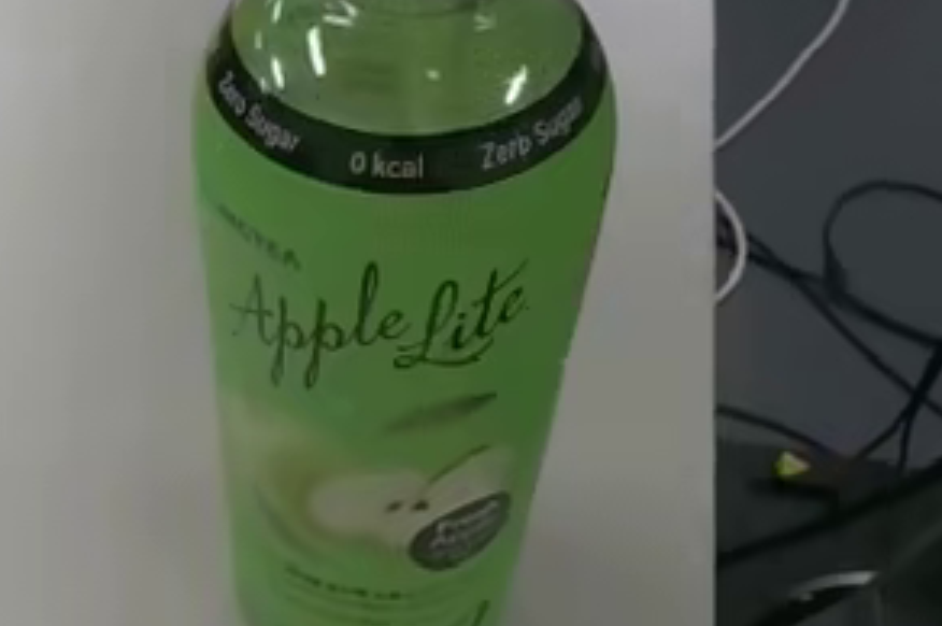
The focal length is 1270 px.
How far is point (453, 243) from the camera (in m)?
0.172
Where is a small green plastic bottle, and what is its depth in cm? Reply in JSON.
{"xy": [404, 179], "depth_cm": 16.5}
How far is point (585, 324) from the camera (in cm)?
37.5
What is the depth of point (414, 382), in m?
0.194
